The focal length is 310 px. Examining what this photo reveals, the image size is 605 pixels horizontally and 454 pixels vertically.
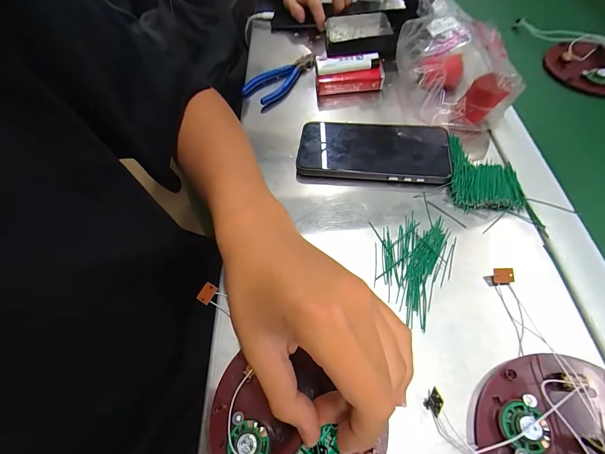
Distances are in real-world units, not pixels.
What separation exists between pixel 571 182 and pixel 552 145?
2.38 inches

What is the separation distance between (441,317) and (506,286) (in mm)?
67

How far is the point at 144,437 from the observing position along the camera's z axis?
30.6cm

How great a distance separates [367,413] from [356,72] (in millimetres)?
384

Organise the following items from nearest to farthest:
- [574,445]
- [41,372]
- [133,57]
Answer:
[574,445], [133,57], [41,372]

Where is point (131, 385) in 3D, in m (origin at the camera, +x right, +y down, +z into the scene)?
(-0.177, 0.164, 0.316)

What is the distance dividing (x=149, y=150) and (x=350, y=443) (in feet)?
0.878

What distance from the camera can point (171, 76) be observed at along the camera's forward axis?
30.1 cm

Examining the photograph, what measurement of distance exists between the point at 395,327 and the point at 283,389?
0.255 ft

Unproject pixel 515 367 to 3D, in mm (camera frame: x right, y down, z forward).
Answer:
(154, 102, 221)

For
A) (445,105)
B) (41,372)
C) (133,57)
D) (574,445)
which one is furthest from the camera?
(445,105)

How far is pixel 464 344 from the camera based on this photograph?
241 millimetres

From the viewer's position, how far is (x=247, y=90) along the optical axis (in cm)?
43.2

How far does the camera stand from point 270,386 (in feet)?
0.595

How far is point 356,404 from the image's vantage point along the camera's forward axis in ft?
0.484

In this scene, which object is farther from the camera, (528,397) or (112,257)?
(112,257)

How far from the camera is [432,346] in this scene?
0.241 metres

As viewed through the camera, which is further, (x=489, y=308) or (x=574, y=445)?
(x=489, y=308)

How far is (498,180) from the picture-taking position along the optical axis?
30.8cm

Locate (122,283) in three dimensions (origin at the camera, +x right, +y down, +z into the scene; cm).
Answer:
(-18.1, 5.7, 30.7)

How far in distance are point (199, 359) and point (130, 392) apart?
0.072m

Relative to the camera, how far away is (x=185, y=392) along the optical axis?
327 mm
